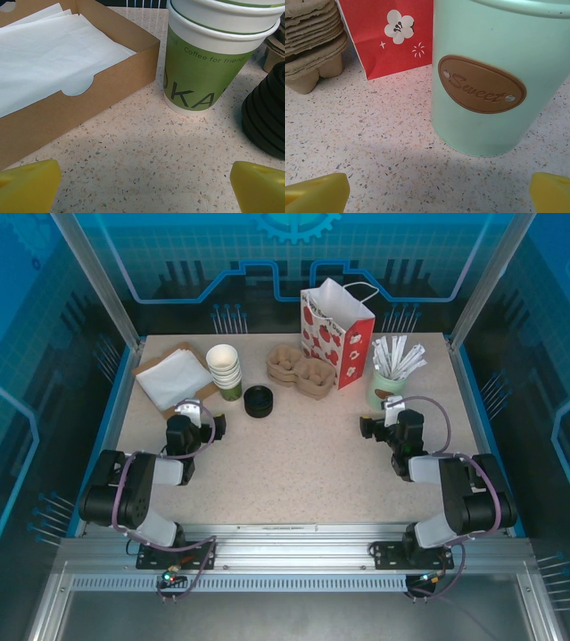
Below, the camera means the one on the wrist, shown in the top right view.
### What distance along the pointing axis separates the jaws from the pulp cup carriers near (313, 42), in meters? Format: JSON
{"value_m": 0.117}

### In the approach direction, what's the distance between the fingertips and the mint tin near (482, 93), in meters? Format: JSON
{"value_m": 0.038}

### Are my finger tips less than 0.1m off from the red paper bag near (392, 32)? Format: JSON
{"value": false}

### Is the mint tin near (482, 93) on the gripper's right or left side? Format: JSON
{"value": "right"}

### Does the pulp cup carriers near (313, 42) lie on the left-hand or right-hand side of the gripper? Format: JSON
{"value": "left"}

